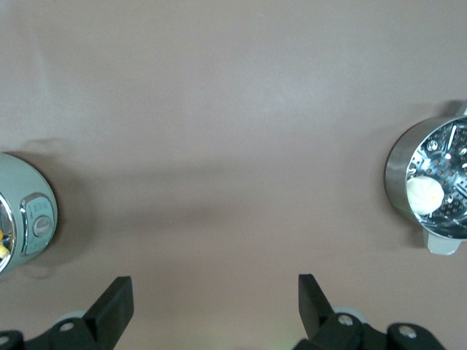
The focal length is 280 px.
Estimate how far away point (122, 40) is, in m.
0.560
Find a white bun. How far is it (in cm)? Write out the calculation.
Position in the image: (425, 195)
Endpoints: (419, 176), (431, 213)
Size in pixels = sqrt((431 - 419)**2 + (213 - 176)**2) = 39 px
True size ~ 7.9 cm
Distance from the camera = focal length * true size / size in pixels = 280 * 7.9 / 39 = 56.7 cm
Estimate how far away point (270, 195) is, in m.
0.607
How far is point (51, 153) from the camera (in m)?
0.606
